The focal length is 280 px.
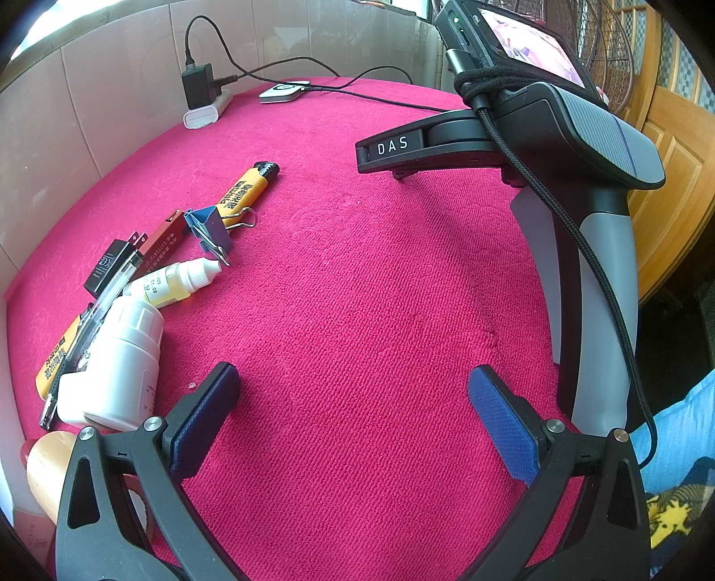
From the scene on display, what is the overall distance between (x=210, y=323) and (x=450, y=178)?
0.639ft

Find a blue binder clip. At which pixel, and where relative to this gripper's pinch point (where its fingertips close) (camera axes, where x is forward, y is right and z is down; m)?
(210,228), offset (-0.002, -0.075, -0.069)

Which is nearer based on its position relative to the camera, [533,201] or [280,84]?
[533,201]

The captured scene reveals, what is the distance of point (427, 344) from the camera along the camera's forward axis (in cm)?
11.7

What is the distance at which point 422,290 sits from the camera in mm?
134

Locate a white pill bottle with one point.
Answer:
(119, 362)

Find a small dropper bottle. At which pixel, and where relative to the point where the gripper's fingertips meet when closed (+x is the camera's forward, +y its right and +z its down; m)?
[179, 279], offset (-0.013, -0.086, -0.042)

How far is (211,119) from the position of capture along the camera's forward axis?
0.294 meters

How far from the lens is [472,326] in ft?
0.400

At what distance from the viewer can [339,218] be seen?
0.542 ft

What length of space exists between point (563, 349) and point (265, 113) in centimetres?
39.1

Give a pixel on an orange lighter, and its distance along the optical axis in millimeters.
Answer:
(248, 185), 171 millimeters

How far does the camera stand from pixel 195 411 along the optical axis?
71 mm

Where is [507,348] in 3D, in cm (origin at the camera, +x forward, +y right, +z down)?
(11.4, 7.3, 2.6)

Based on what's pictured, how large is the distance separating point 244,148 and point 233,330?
0.205 metres

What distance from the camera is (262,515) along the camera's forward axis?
2.89 inches

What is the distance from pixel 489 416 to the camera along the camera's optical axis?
8.5cm

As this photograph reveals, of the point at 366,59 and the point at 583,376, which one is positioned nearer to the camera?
the point at 583,376

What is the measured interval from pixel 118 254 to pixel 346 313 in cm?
14.3

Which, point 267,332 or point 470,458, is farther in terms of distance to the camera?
point 267,332

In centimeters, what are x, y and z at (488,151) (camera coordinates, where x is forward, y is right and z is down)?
(7.7, 4.6, -4.8)
